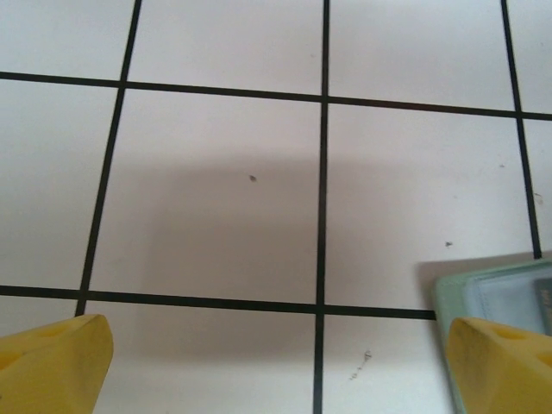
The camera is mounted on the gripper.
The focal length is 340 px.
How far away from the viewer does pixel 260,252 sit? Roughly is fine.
Somewhere near 149 mm.
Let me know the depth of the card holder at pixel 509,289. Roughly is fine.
It's 150 mm away.
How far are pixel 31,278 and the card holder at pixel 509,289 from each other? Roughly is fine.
About 207 mm apart.
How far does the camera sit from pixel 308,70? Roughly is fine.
The depth is 173 mm.
